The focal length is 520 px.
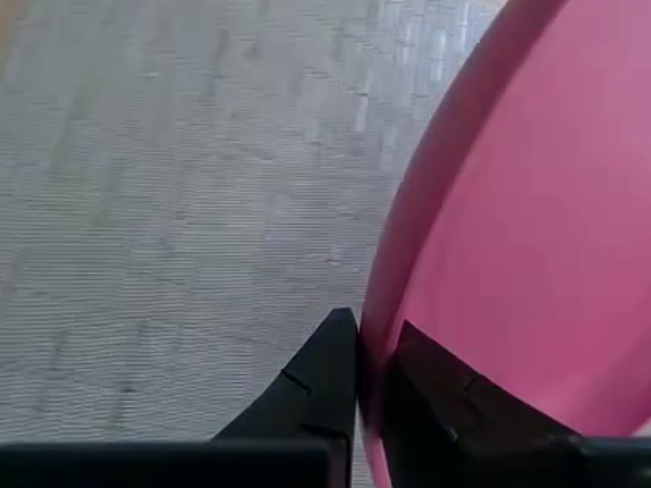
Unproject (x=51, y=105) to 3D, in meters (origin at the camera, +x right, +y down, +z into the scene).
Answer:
(-0.078, -0.039, 0.146)

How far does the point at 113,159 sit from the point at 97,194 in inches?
0.46

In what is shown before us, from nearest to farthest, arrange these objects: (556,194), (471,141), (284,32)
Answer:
(471,141) → (556,194) → (284,32)

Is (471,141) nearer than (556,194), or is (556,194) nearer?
(471,141)

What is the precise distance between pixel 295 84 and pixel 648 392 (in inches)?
6.33

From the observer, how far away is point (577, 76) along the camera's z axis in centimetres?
10.5

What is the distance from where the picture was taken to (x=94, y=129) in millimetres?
151

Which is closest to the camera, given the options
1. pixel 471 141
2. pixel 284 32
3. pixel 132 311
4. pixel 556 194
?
pixel 471 141

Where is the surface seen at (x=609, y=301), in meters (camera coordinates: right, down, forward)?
(0.083, 0.017, 0.149)

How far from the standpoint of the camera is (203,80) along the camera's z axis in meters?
0.17

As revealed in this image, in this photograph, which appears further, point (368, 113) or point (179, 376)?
point (368, 113)

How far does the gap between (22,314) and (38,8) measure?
88mm

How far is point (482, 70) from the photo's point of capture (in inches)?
3.13

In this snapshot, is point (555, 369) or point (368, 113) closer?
point (555, 369)

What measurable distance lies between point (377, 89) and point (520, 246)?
112 mm

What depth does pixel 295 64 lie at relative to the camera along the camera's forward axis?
0.19 m

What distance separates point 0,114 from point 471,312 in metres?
0.13

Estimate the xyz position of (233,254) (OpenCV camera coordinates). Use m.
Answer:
(-0.029, 0.003, 0.165)

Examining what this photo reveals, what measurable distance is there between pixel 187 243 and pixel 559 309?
10.9cm

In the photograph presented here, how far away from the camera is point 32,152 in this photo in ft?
0.47

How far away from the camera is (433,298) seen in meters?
0.11

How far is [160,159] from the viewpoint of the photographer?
0.522 ft

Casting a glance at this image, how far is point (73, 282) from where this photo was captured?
141 mm
